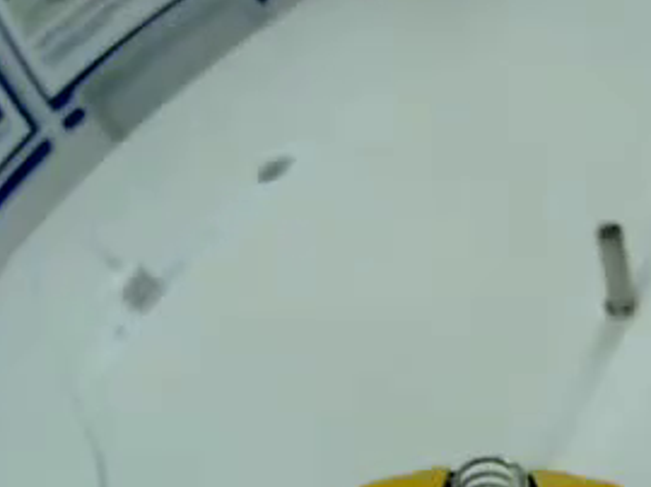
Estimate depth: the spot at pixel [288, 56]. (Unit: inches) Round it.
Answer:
Maybe 30 inches.
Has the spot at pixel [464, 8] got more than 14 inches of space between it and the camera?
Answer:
yes
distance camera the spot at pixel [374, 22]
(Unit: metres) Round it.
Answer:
Close to 0.69 metres.
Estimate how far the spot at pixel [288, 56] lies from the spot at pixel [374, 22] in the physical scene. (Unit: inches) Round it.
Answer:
My estimate is 6 inches.
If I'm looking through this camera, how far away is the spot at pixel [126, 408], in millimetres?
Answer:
Estimated at 371 millimetres.
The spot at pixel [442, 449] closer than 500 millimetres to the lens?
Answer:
yes
